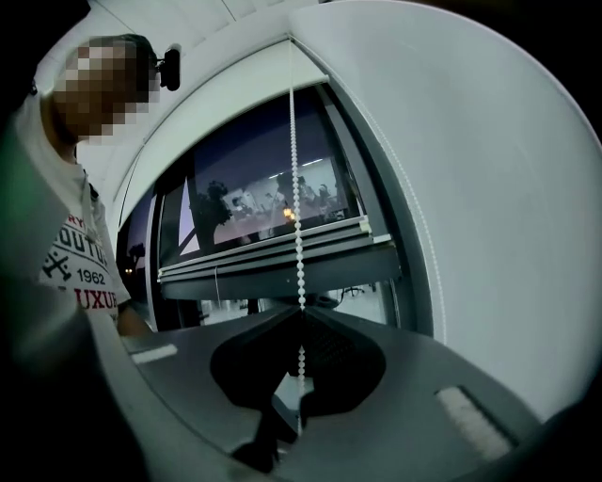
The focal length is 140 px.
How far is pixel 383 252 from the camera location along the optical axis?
10.13 inches

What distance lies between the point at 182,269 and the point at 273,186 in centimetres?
41.6

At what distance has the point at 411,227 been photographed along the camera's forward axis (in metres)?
0.209

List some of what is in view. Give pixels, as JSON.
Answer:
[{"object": "pale-grey wall", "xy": [488, 188]}, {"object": "roller blind", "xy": [246, 102]}, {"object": "white beaded cord", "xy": [298, 216]}, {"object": "bead chain", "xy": [296, 188]}]

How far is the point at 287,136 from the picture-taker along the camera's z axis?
1.237ft

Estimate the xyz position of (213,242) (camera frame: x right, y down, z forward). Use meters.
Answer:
(-0.274, 0.011, 0.392)

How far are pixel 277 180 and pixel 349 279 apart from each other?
0.299 m

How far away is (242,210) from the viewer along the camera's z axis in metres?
0.378

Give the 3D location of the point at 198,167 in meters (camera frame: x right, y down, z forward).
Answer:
(-0.462, -0.313, 0.497)

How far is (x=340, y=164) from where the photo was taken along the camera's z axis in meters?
0.309

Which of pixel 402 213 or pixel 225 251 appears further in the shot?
pixel 225 251

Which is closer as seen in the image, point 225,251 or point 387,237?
point 387,237

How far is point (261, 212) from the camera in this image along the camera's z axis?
35.7 cm

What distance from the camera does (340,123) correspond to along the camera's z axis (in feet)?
0.991

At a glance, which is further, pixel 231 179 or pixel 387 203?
pixel 231 179

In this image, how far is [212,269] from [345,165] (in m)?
0.439

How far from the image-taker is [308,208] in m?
0.320

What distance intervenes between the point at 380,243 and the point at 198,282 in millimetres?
511
